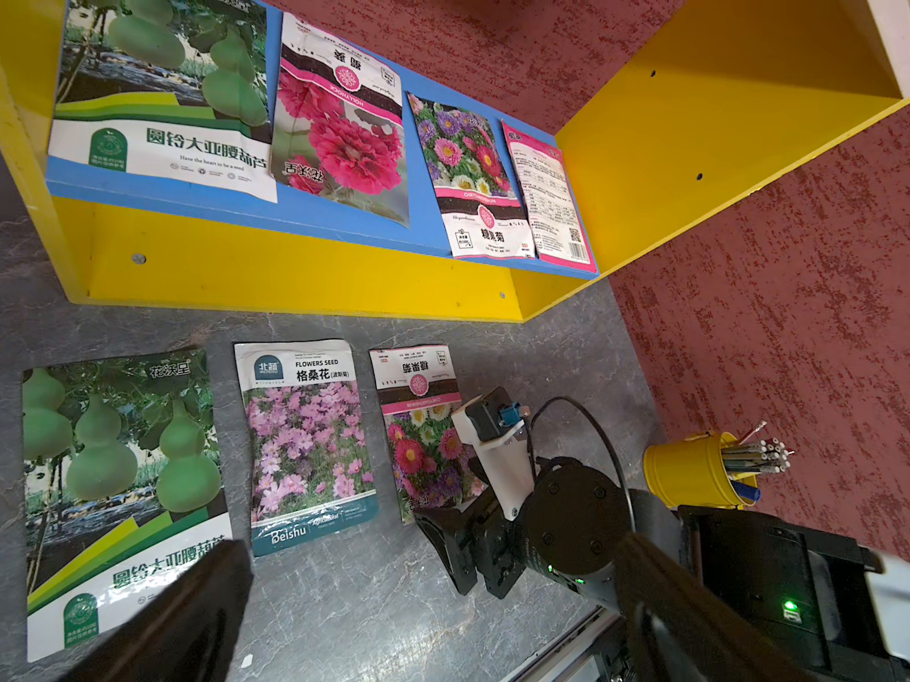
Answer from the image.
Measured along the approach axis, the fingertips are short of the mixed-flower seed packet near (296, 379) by 25.0 centimeters.
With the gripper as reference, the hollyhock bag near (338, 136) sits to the left.
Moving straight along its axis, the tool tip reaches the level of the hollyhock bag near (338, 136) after 28.1 centimeters.
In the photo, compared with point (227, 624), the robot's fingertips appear higher.
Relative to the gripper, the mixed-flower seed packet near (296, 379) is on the left.
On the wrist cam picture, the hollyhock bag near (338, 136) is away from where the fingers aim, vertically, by 8.5 centimeters up.
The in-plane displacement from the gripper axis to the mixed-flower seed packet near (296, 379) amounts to 12.9 centimeters left and 11.2 centimeters down.
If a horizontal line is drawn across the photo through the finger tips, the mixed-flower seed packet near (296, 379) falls above it.
